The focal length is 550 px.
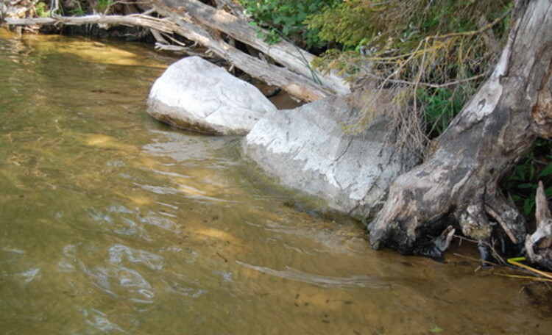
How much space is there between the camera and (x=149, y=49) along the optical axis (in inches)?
502

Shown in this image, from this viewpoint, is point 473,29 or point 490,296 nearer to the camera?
point 490,296

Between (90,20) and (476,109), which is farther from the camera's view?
(90,20)

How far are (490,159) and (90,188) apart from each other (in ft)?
12.1

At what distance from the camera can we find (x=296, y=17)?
332 inches

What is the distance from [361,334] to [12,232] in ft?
9.36

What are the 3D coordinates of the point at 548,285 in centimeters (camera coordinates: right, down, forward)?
(215, 93, 436)

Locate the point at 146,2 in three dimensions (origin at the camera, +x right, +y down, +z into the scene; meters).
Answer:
(-2.54, -3.23, 10.77)

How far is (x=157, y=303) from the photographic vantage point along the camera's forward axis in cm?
376

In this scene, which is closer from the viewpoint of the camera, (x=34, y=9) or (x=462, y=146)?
(x=462, y=146)

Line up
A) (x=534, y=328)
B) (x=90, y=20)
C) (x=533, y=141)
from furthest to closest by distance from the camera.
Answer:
(x=90, y=20)
(x=533, y=141)
(x=534, y=328)

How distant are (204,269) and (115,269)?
65 cm

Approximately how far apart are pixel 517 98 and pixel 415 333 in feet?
6.94

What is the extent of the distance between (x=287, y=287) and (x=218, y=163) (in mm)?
2572

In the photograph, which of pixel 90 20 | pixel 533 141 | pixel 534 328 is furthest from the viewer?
pixel 90 20

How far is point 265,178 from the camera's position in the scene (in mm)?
5969

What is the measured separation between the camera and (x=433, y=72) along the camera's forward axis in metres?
5.49

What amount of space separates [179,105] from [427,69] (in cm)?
368

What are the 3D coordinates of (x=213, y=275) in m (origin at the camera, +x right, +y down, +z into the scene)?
(-0.47, 0.82, 4.16)

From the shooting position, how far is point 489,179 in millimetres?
4684

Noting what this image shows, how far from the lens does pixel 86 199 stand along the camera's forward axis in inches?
202

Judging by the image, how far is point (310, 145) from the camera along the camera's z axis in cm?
593

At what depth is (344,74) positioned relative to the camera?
741 cm
